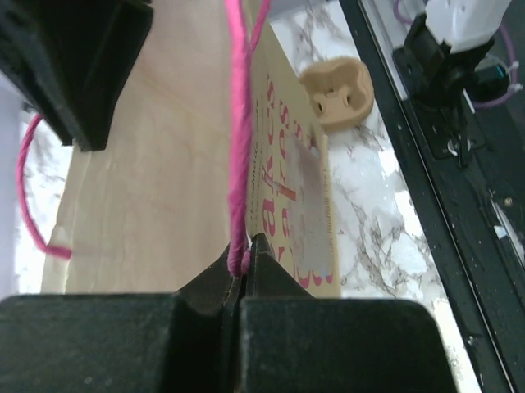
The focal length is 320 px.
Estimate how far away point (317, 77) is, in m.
0.488
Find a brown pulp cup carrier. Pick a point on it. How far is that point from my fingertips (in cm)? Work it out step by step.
Where the fingertips would meet: pixel (250, 240), depth ≈ 14.9 cm
Brown pulp cup carrier: pixel (338, 85), depth ≈ 49.8 cm
Forward = object depth - fingertip depth = 49.8 - 14.9 = 34.9 cm
Right of the fingertips ≈ 12.1 cm
Down from the fingertips ≈ -19.8 cm
Straight-line distance = √(forward² + right² + down²) = √(34.9² + 12.1² + (-19.8)²) = 41.9 cm
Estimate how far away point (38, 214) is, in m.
0.621
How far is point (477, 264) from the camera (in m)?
0.416
